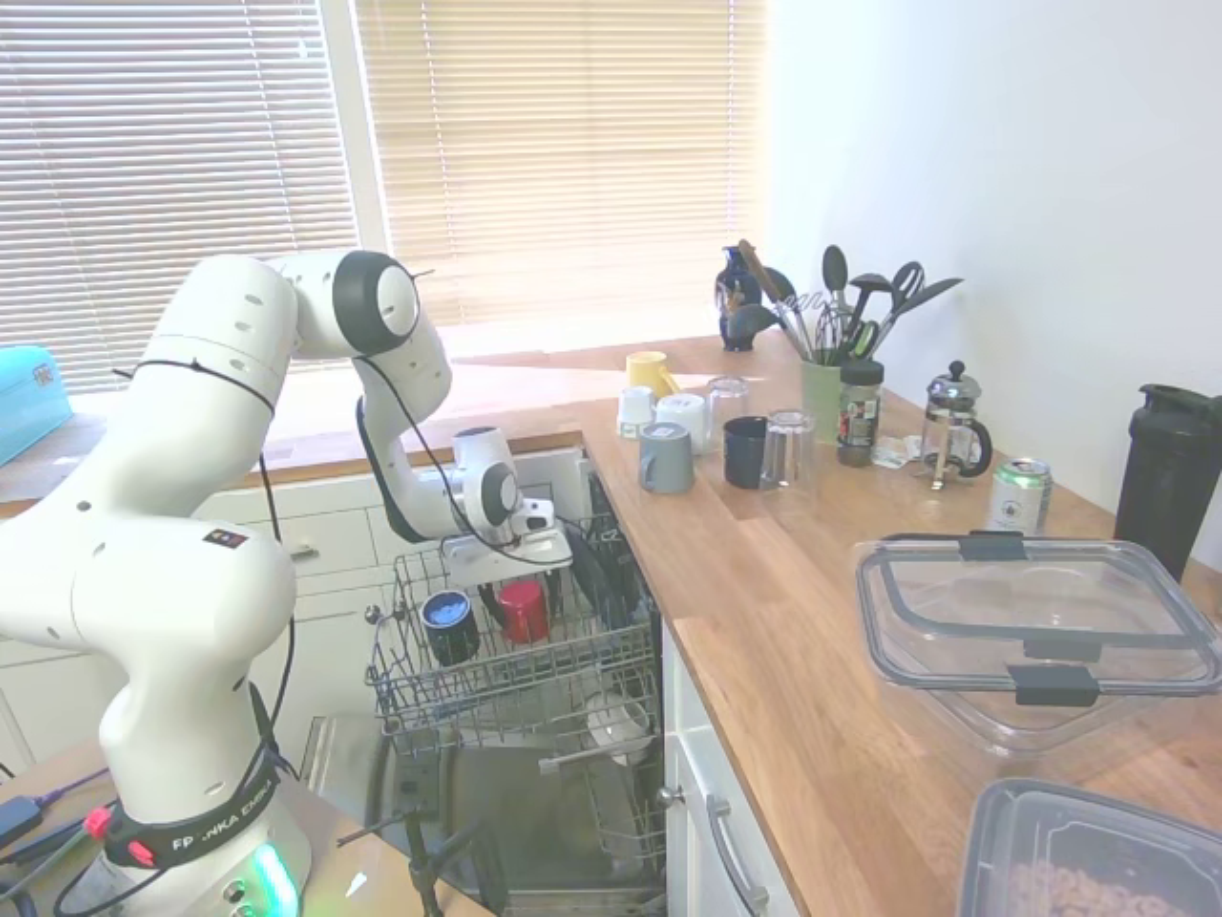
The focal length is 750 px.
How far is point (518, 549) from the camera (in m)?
1.202
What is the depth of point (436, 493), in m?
1.051
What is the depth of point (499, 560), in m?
1.205
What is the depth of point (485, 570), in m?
1.209
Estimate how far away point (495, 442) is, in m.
1.130
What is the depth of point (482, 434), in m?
1.116
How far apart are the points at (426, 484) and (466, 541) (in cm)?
16.9
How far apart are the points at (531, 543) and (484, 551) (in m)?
0.077
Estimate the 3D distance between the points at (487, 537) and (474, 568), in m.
0.074
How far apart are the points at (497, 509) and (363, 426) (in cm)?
21.5
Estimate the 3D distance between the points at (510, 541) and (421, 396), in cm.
35.6
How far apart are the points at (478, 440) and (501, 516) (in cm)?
12.5
